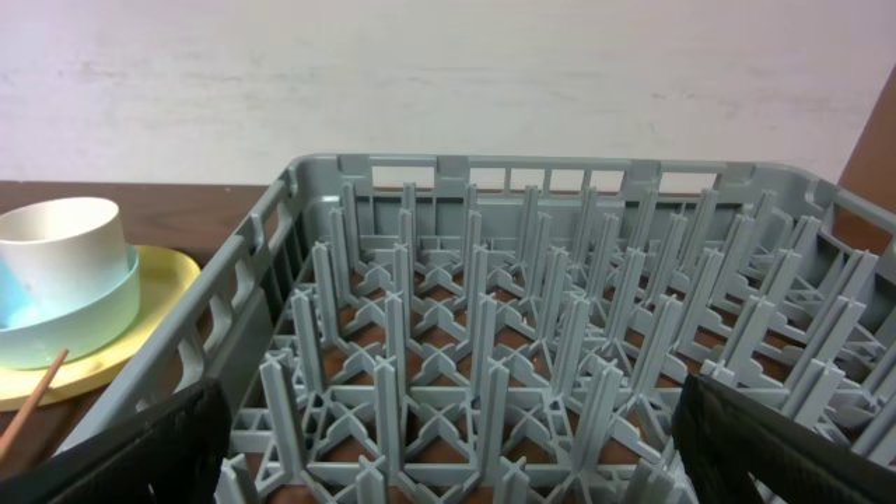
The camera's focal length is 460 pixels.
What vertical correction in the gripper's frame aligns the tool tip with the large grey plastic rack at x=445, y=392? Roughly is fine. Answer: Down 5 inches
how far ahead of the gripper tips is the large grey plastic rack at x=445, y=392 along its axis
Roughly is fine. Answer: 6 inches
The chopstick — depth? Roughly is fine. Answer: 11 inches
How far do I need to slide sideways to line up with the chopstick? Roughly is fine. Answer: Left 10 inches
